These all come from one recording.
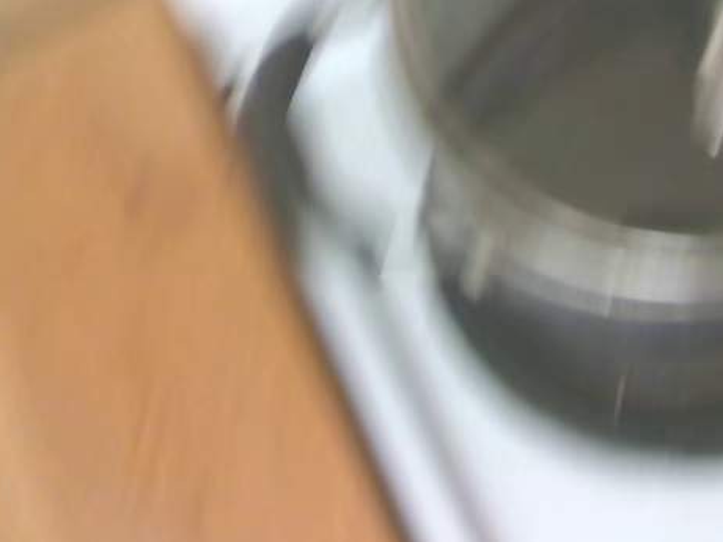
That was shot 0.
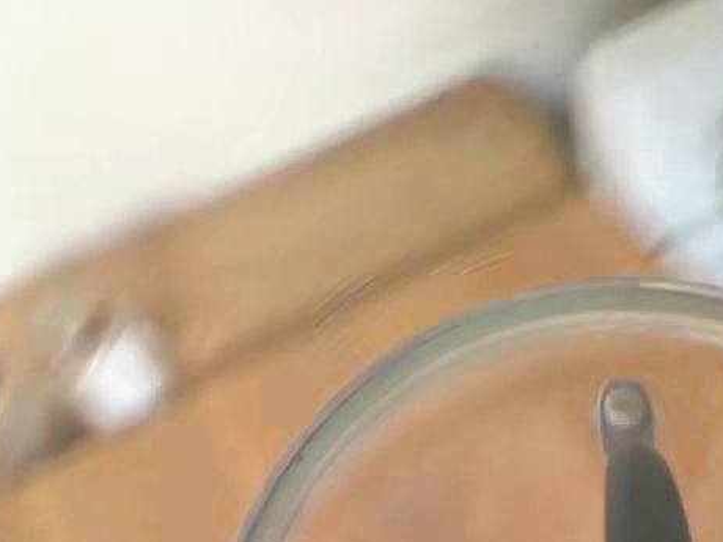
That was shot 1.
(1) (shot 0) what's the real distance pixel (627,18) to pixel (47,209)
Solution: 23.0 centimetres
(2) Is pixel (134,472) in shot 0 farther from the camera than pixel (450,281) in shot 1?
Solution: nope
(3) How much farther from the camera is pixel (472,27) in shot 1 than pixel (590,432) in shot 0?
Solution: 24.5 centimetres
